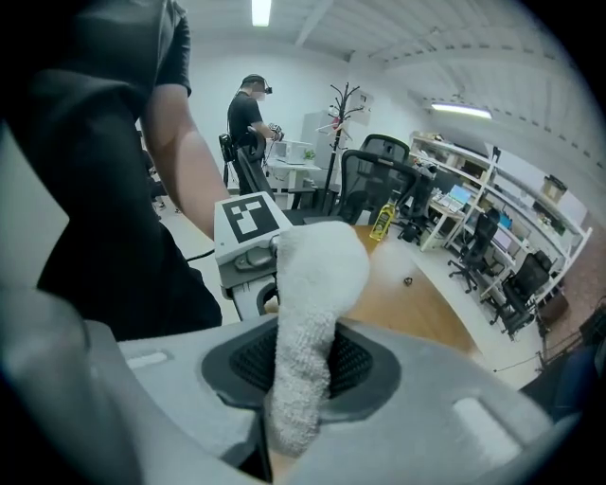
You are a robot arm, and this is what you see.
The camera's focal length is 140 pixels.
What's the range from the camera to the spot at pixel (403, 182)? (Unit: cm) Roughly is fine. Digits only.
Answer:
77
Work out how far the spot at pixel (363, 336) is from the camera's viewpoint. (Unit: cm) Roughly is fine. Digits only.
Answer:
7
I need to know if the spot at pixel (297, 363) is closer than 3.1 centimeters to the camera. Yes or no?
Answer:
no
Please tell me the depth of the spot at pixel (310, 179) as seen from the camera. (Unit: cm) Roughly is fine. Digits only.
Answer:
202
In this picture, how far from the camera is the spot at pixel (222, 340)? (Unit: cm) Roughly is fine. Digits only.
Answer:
7
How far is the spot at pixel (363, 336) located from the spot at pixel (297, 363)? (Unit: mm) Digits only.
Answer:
42
